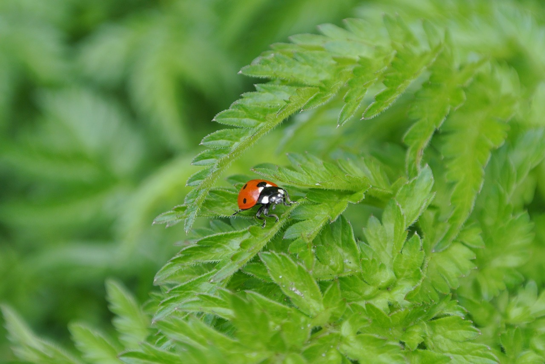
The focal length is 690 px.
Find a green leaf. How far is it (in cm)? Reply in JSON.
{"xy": [473, 145], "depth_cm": 10.2}
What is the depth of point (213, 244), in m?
0.091
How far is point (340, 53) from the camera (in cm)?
10.6
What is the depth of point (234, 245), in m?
0.091
